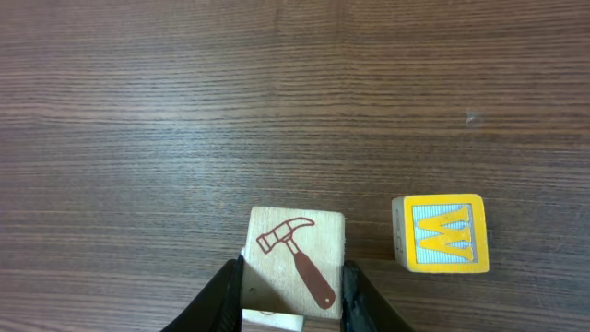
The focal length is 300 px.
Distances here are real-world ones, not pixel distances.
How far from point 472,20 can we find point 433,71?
35mm

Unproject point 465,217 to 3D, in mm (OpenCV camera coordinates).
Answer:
(68, 20, 116)

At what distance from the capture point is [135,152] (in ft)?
0.598

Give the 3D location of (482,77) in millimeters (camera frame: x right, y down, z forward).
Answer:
(99, -46, 154)

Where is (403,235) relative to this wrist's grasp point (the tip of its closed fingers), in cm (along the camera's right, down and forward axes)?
(4.6, -0.6, 2.9)

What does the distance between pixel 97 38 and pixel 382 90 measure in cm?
19.3

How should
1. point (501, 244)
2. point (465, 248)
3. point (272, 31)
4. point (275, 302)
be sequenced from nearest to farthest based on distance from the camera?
1. point (275, 302)
2. point (465, 248)
3. point (501, 244)
4. point (272, 31)

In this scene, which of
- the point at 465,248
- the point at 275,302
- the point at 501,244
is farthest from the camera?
the point at 501,244

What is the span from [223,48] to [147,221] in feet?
0.372

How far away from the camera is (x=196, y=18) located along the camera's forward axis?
192mm

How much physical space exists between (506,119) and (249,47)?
0.477 feet

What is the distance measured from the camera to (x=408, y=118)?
0.514 feet

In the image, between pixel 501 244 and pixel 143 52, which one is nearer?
pixel 501 244

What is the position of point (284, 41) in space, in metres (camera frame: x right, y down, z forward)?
(-0.005, -0.074, 0.178)

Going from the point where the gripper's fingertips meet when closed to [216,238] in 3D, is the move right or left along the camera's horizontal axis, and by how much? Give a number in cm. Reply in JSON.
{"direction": "left", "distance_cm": 4.1}

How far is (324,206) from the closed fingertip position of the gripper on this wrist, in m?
0.066

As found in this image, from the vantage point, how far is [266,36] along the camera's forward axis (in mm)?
180

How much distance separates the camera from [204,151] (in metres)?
0.174

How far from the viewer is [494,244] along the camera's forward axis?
140 mm

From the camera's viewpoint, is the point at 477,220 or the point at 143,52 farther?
the point at 143,52

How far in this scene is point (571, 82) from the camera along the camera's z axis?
14.6 centimetres

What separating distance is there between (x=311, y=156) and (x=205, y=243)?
0.075 metres

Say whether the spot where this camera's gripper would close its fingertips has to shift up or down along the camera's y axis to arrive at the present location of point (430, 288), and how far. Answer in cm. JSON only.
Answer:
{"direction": "down", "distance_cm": 2.4}

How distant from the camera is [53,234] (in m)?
0.182

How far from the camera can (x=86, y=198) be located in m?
0.183

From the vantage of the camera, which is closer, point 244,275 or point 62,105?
point 244,275

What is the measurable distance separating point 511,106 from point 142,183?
8.09 inches
